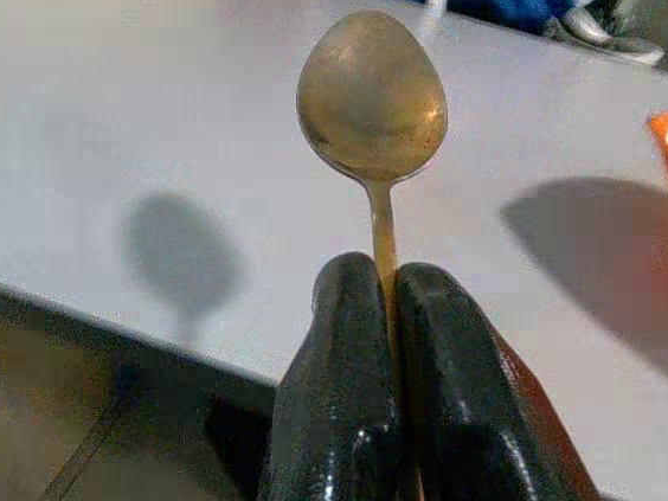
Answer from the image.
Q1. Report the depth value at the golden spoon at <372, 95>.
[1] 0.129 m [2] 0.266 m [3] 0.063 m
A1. 1

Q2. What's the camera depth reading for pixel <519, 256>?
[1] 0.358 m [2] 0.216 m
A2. 2

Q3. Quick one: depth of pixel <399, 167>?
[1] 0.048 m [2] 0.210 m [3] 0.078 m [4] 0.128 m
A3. 4

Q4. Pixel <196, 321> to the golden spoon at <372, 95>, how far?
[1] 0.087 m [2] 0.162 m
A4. 1

